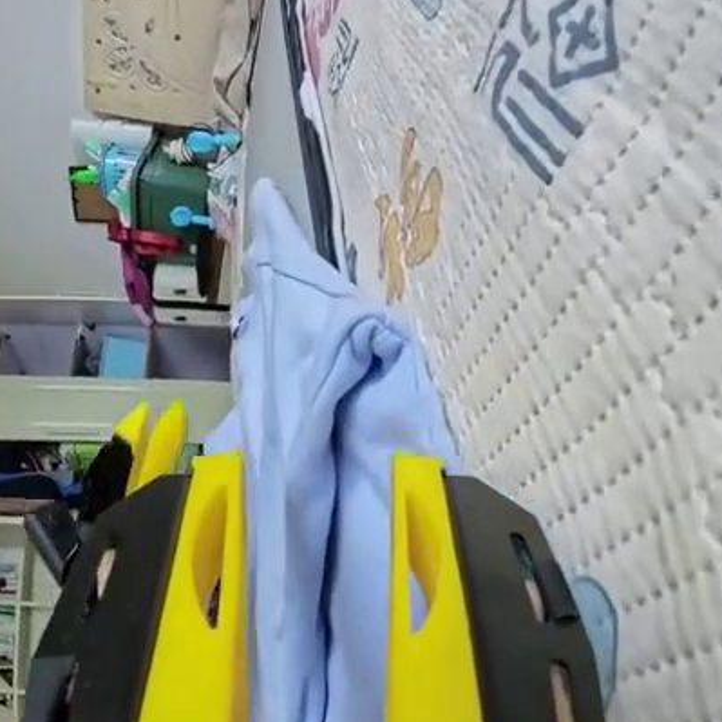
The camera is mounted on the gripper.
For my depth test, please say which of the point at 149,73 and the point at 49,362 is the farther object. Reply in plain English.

The point at 49,362 is the more distant one.

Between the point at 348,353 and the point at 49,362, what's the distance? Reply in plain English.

524 cm or so.

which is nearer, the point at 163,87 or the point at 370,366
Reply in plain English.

The closer one is the point at 370,366.

